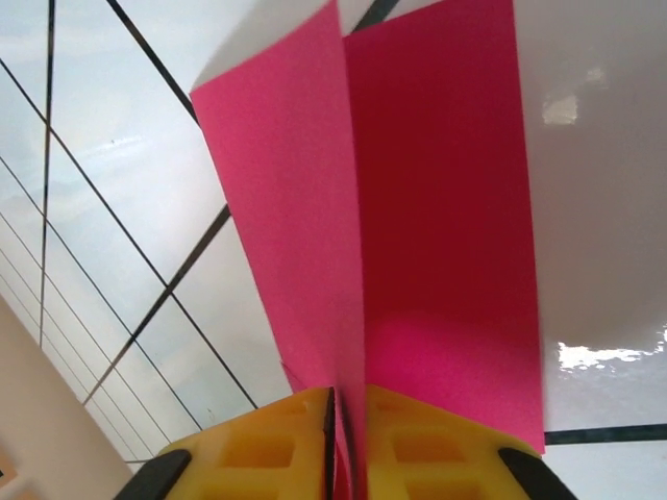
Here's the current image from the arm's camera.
The camera is separated from the surface at (179, 277) by 187 mm.
The camera is separated from the surface at (77, 290) by 308 mm.
The camera is separated from the surface at (267, 139) by 113 mm.
The camera is separated from the surface at (386, 450) by 64 mm.
The camera is separated from the surface at (517, 174) by 76 mm.
